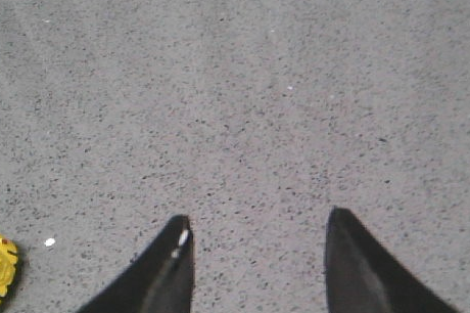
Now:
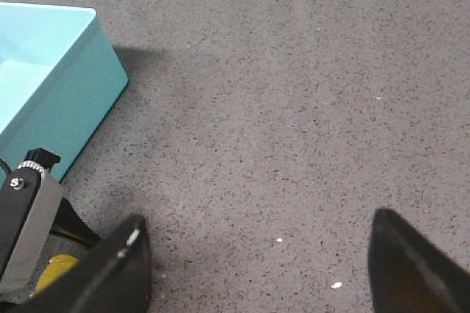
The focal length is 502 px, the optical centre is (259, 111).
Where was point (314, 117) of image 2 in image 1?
out of view
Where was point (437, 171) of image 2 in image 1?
[94, 72]
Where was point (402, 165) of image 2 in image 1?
[58, 72]
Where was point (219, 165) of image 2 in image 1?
out of view
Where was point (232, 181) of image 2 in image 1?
out of view
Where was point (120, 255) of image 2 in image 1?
on the gripper
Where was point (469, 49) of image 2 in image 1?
out of view
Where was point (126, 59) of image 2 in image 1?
out of view
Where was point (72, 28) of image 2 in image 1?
out of view
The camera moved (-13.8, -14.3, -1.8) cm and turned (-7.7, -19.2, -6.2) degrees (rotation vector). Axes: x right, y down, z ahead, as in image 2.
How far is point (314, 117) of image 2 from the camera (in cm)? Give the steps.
Match in image 1: out of view, so can't triangulate
Depth ≈ 50.0 cm
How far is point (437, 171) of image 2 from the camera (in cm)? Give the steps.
Match in image 1: (94, 72)
Lens distortion: small
With the camera's turn undone = (94, 72) rotated by (7.7, 19.2, 6.2) degrees = (275, -2)
Disparity in y = -2 − 171 = -173 px
Pixels from centre = -2 − 111 = -113 px
Depth = (focal length × move down − pixels from centre × move ahead) ÷ disparity = (502 × (-14.3) − (-113) × (-1.8)) ÷ (-173) = (-7178.6 − 203.4) ÷ (-173) = -7382 ÷ (-173) = 42.7 cm
